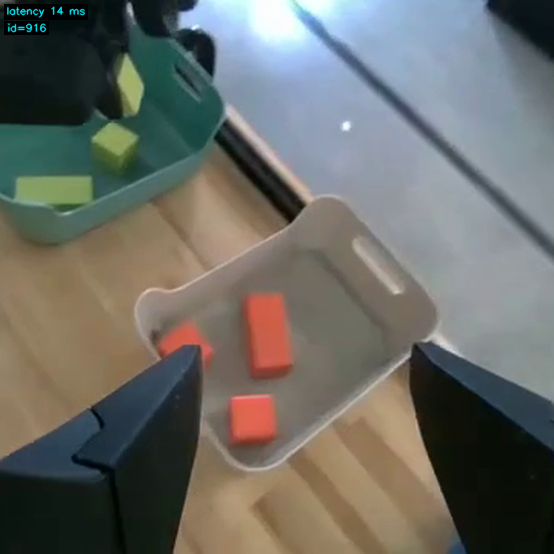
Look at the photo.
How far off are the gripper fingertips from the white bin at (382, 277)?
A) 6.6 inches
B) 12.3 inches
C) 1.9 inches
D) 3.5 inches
B) 12.3 inches
